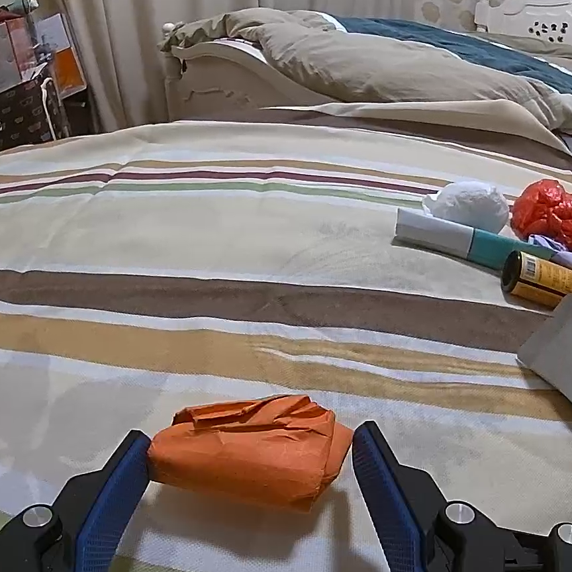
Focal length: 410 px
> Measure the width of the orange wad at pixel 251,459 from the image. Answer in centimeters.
2.9 cm.
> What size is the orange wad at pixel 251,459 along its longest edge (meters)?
0.054 m.
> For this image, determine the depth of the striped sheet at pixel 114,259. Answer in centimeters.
22.1 cm.
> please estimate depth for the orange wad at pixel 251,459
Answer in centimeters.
10.5 cm.
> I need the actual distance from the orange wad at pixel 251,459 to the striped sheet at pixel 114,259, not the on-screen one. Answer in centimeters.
15.9 cm.
